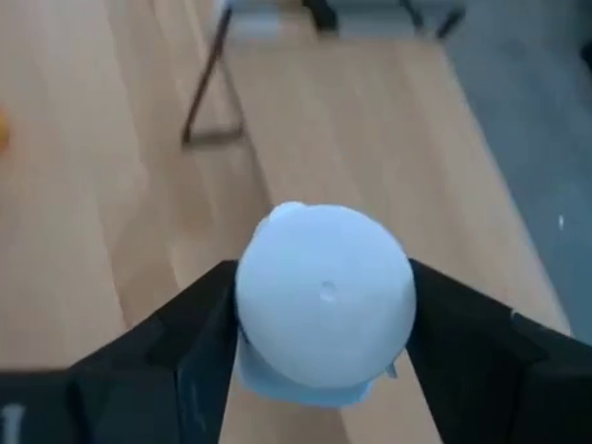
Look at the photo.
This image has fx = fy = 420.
[request] The white medicine bottle located at (324,298) closer than 50 mm to the fingertips?
A) No
B) Yes
[reply] B)
